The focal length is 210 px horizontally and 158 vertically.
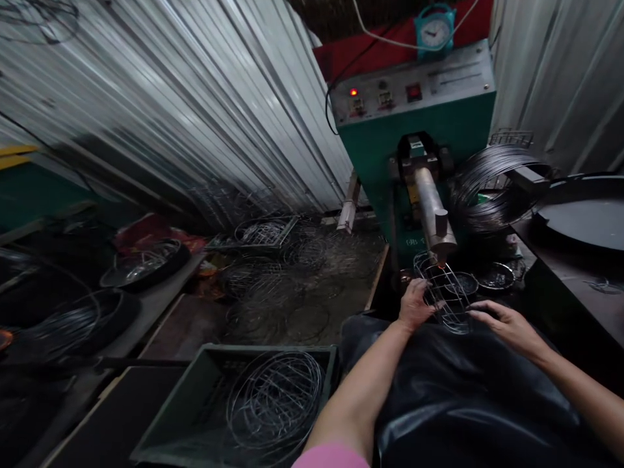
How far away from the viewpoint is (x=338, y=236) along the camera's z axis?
4.803 ft

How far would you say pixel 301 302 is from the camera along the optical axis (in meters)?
1.250

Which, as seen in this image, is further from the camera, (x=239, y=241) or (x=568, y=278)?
(x=239, y=241)

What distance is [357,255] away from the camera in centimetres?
133.7

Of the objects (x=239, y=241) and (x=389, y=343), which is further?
(x=239, y=241)

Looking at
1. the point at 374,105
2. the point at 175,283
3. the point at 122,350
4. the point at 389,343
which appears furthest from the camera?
the point at 175,283

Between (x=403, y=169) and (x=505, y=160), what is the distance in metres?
0.235

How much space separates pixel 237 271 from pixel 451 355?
1.343 m

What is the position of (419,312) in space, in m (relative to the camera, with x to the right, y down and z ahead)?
(0.215, 0.214, 0.374)

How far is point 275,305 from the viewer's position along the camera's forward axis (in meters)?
1.294

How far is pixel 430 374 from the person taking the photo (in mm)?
368

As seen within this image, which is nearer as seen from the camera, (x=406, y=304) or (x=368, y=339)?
(x=406, y=304)

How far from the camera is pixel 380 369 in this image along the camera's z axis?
317mm

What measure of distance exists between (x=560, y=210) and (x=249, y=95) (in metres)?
1.389

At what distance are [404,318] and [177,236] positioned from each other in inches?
76.56

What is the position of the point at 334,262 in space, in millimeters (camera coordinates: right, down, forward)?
(158, 253, 1380)

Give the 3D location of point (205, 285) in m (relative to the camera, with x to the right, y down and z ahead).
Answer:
(-0.669, 0.467, 1.679)

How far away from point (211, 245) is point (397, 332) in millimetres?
1576

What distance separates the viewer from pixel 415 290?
0.400m

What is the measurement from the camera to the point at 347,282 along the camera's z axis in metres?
1.282

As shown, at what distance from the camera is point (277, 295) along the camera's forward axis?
4.318 ft

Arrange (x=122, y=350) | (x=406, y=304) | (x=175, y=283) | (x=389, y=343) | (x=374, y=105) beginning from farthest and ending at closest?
(x=175, y=283), (x=122, y=350), (x=374, y=105), (x=406, y=304), (x=389, y=343)

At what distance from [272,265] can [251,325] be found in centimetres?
45.5
